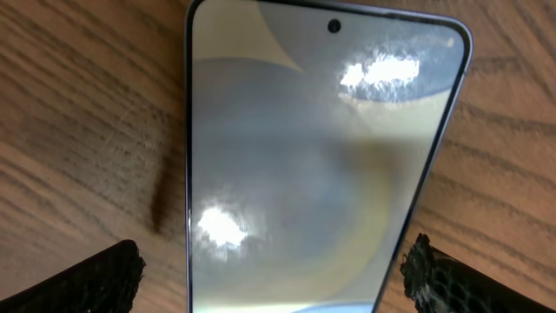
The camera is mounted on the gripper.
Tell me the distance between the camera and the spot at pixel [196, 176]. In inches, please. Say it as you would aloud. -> Four inches.
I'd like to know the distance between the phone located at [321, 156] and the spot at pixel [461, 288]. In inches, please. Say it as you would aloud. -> Two inches.
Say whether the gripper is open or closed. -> Open.
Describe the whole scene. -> A smartphone with a thin dark frame lies on a brown wood-grain surface, and bright reflections shine on its glossy screen. The black, textured tips of a gripper reach in from the lower left and lower right corners.
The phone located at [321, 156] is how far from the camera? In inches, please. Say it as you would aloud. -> Four inches.
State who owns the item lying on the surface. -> Can't tell from the photo.
